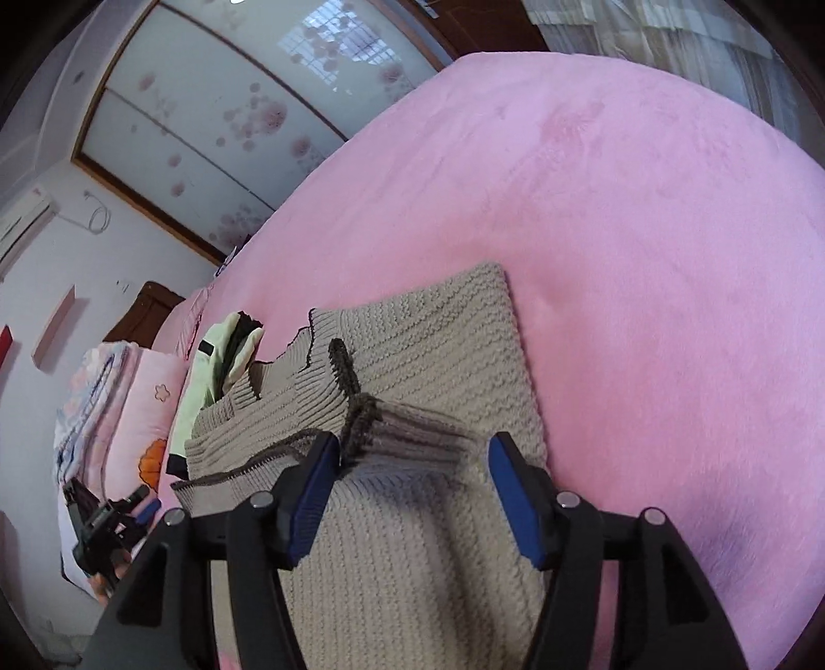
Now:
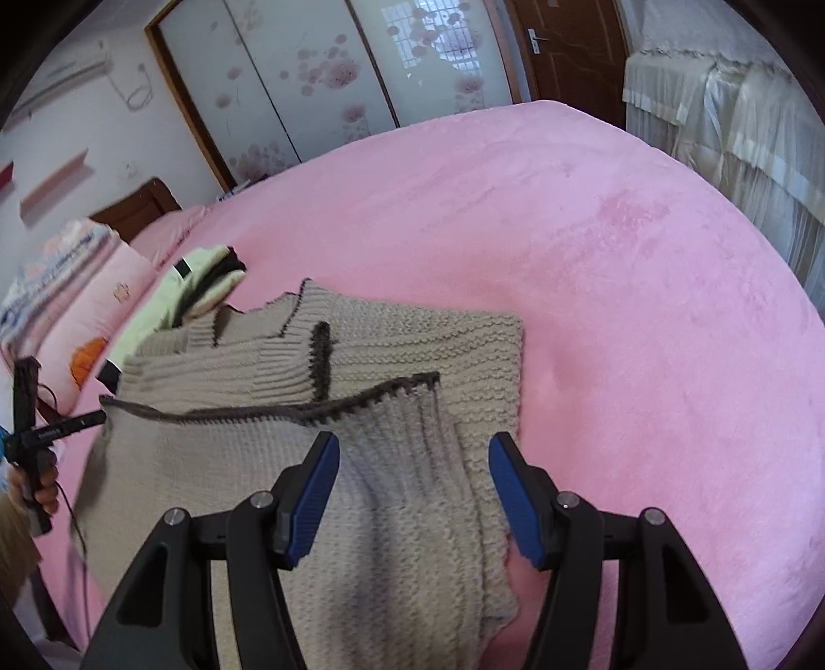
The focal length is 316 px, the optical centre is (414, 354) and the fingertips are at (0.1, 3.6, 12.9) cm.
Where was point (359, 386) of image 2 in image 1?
[383, 380]
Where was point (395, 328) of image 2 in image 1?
[397, 318]
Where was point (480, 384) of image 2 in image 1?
[478, 334]
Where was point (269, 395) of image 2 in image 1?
[314, 419]
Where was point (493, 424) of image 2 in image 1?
[498, 364]
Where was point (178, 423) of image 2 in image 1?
[244, 474]
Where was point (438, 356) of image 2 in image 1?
[439, 326]
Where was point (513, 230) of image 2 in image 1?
[470, 188]
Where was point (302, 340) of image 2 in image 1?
[326, 362]
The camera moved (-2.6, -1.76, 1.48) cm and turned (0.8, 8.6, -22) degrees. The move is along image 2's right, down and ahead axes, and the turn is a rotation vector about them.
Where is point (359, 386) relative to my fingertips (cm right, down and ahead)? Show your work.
In image 1: (383, 380)
Lens distortion: small
With the camera's turn undone = (383, 380) rotated by (-0.8, -8.6, 22) degrees = (326, 362)
Parallax in x = 326 − 359 = -33 px
Pixels from centre = 326 − 414 = -88 px
Depth = (focal length × move right − pixels from centre × move ahead) / parallax = (316 × (-2.6) − (-88) × 1.48) / (-33) = (-821.6 − (-130.24)) / (-33) = -691.36 / (-33) = 21.0 cm
Right of the camera = (x − centre x) × depth / focal length = (359 − 414) × 21.0 / 316 = -3.7 cm
Down from the camera = (y − centre y) × depth / focal length = (386 − 354) × 21.0 / 316 = 2.1 cm
From the fingertips = (right, down, depth) − fingertips = (-3.7, 2.1, 21.0) − (0.1, 3.6, 12.9) = (-3.8, -1.5, 8.1) cm
Between the fingers? no
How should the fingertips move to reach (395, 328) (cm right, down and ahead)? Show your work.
In image 1: (397, 318)
Lens distortion: small
With the camera's turn undone = (397, 318) rotated by (-0.8, -8.6, 22) degrees = (364, 309)
Parallax in x = 364 − 395 = -31 px
Pixels from centre = 364 − 414 = -50 px
Depth = (focal length × move right − pixels from centre × move ahead) / parallax = (316 × (-2.6) − (-50) × 1.48) / (-31) = (-821.6 − (-74)) / (-31) = -747.6 / (-31) = 24.1 cm
Right of the camera = (x − centre x) × depth / focal length = (395 − 414) × 24.1 / 316 = -1.4 cm
Down from the camera = (y − centre y) × depth / focal length = (328 − 354) × 24.1 / 316 = -2.0 cm
From the fingertips = (right, down, depth) − fingertips = (-1.4, -2.0, 24.1) − (0.1, 3.6, 12.9) = (-1.5, -5.6, 11.2) cm
Between the fingers? no
